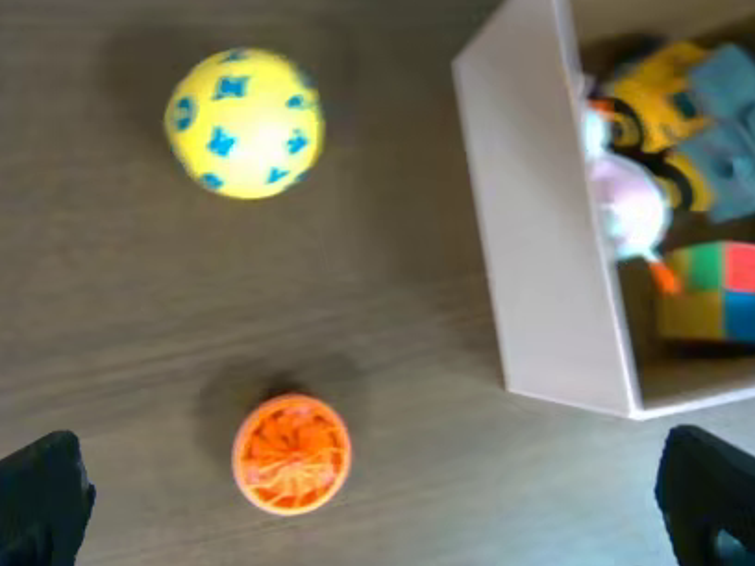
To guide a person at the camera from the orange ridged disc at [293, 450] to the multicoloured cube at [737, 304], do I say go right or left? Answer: Right.
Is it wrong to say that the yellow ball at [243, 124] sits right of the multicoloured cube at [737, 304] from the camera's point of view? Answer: Yes.
